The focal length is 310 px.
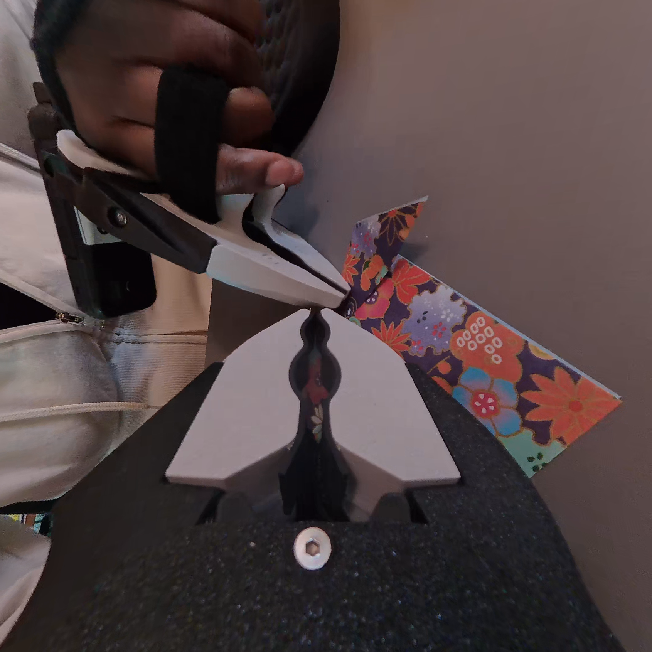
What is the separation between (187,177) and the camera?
115mm

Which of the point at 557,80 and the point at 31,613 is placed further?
the point at 557,80

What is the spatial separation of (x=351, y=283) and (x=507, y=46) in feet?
0.307

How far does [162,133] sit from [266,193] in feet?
0.157

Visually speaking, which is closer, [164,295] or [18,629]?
[18,629]

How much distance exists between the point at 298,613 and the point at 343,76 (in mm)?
216

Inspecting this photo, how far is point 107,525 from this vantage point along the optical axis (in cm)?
5.4

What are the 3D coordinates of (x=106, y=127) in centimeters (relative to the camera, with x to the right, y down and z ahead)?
(-8.4, -7.5, 11.8)

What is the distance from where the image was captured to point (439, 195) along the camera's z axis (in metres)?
0.116

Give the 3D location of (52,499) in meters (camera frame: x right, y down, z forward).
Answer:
(-0.226, 0.143, 0.246)

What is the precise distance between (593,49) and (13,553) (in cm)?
42.5

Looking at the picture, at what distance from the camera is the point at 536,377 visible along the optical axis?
84mm

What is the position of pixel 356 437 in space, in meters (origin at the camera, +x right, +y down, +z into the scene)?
(0.007, 0.026, 0.073)

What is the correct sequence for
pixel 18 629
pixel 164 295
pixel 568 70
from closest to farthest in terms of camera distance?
pixel 18 629 → pixel 568 70 → pixel 164 295

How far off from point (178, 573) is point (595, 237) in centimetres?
11.4

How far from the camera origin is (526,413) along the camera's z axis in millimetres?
85

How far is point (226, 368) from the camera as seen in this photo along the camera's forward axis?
92mm

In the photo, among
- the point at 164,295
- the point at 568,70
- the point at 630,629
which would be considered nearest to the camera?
the point at 630,629

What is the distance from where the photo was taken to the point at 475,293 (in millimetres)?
101

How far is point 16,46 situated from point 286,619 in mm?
368

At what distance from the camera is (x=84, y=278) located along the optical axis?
17.6cm

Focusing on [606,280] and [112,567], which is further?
[606,280]

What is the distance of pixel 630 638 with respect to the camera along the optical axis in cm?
6.5
